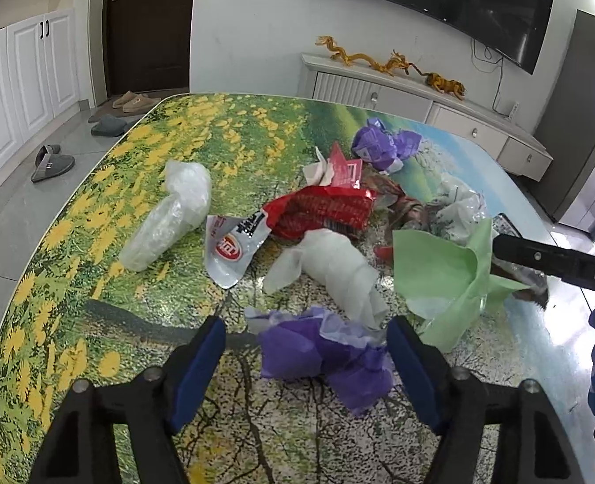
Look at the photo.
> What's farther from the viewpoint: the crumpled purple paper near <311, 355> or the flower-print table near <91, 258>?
When the crumpled purple paper near <311, 355> and the flower-print table near <91, 258> are compared by camera distance, the farther is the flower-print table.
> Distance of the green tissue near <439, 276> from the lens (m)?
In camera coordinates, the green tissue near <439, 276> has a depth of 0.145 metres.
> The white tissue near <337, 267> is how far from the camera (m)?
Relative to the camera, the white tissue near <337, 267> sits at a depth of 0.139 metres.
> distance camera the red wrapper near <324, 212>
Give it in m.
Measured from the camera, the red wrapper near <324, 212> is 0.173 metres away.
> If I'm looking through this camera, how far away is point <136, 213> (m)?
Point <136, 213> is at a depth of 0.187 metres.
